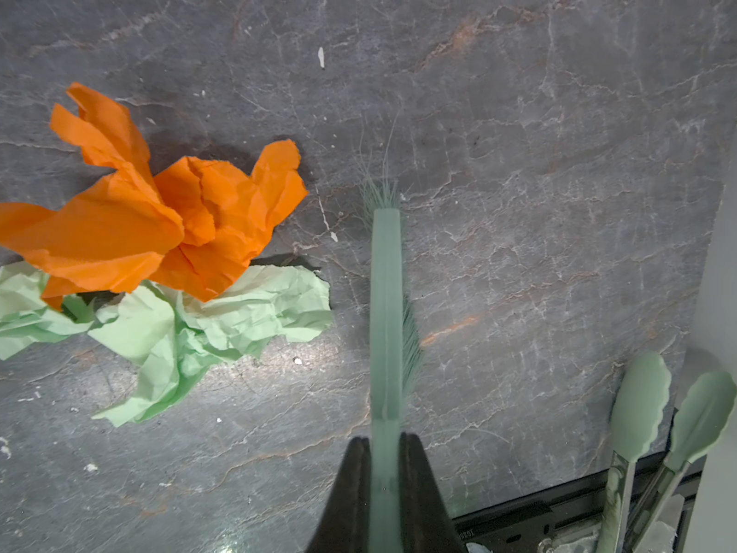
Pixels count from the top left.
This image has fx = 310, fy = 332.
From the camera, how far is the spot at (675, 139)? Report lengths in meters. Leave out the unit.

0.23

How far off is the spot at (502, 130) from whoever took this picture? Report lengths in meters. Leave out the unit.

0.20

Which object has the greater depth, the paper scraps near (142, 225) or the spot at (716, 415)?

spot at (716, 415)

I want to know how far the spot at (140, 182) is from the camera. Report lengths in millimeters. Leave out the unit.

130

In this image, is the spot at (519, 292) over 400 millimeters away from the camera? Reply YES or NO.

NO

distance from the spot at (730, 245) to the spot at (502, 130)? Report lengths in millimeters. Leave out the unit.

297

